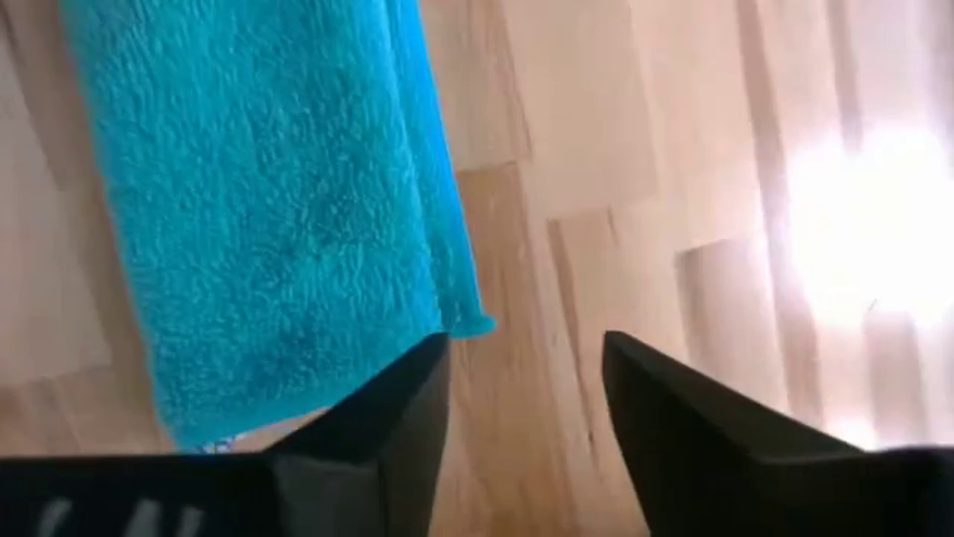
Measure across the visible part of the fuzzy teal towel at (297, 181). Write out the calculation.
Actual size ≈ 9.0 cm
Endpoints: (115, 225), (444, 146)
Size in the image = √((444 − 115)² + (225 − 146)²) = 338 px
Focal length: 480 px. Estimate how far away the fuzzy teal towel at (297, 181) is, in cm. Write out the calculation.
Depth = focal length × actual size / size in the image = 480 × 9.0 / 338 = 12.8 cm
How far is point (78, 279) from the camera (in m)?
0.126
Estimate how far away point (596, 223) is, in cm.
16.8
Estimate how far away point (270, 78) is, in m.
0.127
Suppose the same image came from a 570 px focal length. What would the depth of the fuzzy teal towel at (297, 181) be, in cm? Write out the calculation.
Depth = focal length × actual size / size in the image = 570 × 9.0 / 338 = 15.2 cm
